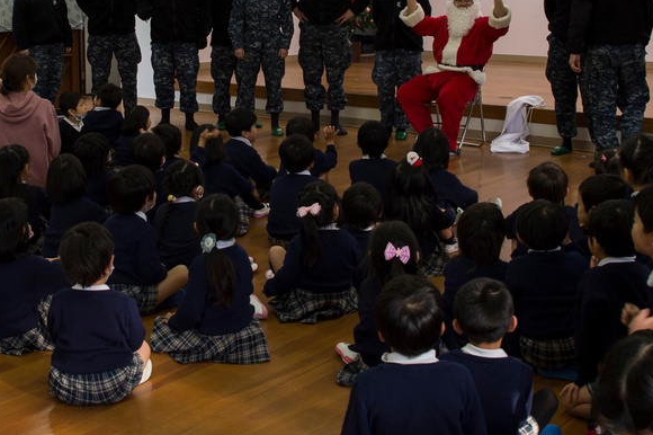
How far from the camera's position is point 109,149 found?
533 centimetres

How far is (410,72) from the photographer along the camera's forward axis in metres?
7.70

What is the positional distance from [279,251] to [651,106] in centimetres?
475

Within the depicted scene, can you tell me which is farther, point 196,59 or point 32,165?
point 196,59

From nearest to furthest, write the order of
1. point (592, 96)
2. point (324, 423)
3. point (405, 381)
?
1. point (405, 381)
2. point (324, 423)
3. point (592, 96)

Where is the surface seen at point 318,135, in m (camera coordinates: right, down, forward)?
(-0.07, -0.65, 7.91)

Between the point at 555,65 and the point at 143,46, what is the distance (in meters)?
4.58

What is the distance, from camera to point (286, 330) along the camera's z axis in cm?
402

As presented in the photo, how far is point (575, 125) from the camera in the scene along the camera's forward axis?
7.34 m

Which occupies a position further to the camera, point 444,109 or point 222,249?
point 444,109

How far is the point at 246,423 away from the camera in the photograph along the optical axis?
10.5 ft

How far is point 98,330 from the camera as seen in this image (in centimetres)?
326

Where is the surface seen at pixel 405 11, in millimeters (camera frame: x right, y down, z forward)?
(583, -1507, 7221)

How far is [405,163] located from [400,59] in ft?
12.3

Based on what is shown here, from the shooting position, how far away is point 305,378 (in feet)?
11.7

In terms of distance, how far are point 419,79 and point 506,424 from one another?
4.89 meters

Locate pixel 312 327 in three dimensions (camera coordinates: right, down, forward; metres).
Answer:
(-0.06, 0.44, 4.05)

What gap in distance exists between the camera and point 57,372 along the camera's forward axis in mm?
3346

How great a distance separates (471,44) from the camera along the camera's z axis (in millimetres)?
7103

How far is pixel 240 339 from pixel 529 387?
1.34 meters

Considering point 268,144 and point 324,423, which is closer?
point 324,423

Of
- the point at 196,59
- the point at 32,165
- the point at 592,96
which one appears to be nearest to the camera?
the point at 32,165

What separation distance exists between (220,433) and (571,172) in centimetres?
411
